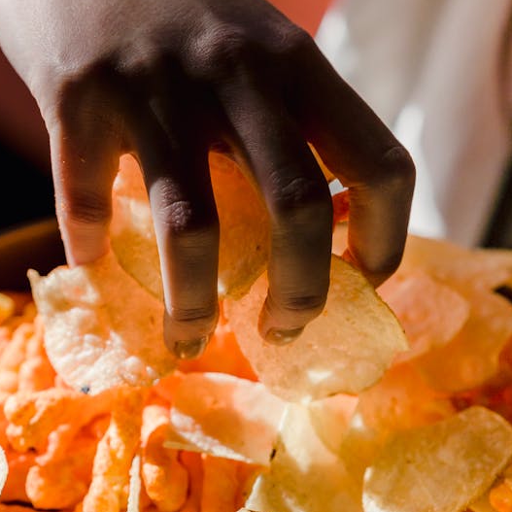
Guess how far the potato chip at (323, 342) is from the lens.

about 17.6 in

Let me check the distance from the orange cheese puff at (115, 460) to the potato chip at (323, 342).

about 2.8 in

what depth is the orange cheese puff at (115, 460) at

about 17.4 in

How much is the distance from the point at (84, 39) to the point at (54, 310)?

about 3.3 in

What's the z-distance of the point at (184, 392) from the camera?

about 18.0 in

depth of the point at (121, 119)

about 15.7 in

